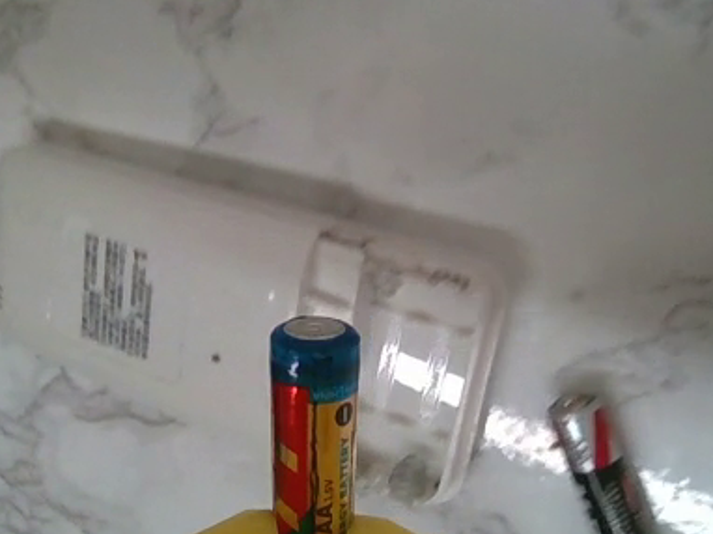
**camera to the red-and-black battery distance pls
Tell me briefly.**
The red-and-black battery has a depth from the camera of 5.3 inches.

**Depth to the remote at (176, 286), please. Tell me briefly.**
Looking through the camera, the remote at (176, 286) is about 6.1 inches away.

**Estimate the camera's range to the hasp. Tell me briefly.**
This photo doesn't show any hasp.

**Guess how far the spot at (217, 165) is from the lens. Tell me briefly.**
The camera is separated from the spot at (217, 165) by 6.6 inches.

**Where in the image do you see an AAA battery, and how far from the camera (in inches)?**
(316, 473), 3.3 inches

